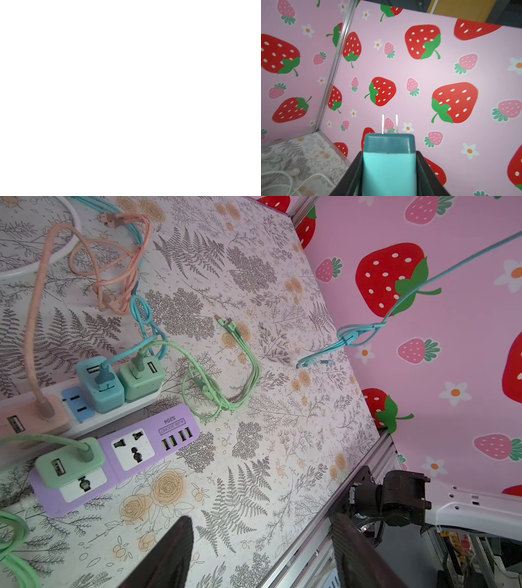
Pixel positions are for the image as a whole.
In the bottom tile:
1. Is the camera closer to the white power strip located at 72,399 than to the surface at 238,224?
yes
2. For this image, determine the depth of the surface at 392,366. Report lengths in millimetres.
approx. 661 millimetres
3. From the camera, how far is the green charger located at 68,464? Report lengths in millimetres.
approx. 178 millimetres
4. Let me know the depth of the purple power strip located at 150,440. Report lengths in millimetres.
approx. 258 millimetres
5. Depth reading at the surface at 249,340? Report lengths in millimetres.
approx. 446 millimetres
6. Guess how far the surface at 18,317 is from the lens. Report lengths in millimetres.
approx. 247 millimetres
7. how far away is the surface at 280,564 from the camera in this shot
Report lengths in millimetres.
approx. 344 millimetres
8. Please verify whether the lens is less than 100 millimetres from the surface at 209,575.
no
